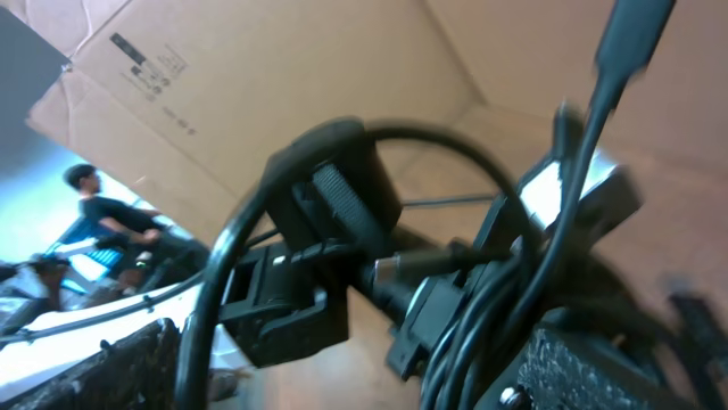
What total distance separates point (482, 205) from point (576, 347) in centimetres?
64.2

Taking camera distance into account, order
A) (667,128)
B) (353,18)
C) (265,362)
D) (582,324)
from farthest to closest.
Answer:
(353,18) → (667,128) → (265,362) → (582,324)

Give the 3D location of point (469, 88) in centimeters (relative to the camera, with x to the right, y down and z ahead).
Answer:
(27.4, -29.0, 93.1)

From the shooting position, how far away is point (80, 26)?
0.691m

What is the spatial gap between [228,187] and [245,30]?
35.2cm

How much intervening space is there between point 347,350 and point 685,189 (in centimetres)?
57.1

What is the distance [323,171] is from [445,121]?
2.758 ft

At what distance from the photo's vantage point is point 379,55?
2.814ft

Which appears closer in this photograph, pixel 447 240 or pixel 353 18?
pixel 447 240

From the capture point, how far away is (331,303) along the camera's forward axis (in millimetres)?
227

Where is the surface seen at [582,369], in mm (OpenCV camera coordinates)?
(43, 33, 71)

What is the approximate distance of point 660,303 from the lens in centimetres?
40.3

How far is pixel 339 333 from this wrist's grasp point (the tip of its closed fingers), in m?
0.144

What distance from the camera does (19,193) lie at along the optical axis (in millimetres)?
3109

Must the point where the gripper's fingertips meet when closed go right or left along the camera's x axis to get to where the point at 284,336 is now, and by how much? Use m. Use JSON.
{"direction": "left", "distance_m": 0.046}

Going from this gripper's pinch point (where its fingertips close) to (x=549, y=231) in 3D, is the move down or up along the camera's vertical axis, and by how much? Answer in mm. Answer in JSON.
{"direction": "up", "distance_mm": 22}

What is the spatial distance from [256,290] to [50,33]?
77.5cm

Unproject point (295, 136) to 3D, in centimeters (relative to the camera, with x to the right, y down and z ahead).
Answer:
(-15.5, -15.8, 87.4)

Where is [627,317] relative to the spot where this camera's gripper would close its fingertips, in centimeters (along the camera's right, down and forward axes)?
(9.5, 0.6, 3.5)

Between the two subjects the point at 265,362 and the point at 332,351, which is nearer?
the point at 265,362

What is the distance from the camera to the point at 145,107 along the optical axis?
0.771m

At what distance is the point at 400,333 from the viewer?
0.524 ft

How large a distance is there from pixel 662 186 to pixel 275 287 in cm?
52.5

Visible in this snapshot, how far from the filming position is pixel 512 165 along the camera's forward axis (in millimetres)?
711

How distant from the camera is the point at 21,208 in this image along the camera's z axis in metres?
3.151

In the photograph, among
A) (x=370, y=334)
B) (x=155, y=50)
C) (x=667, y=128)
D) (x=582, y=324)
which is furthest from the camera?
(x=155, y=50)

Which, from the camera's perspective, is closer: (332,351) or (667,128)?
(667,128)
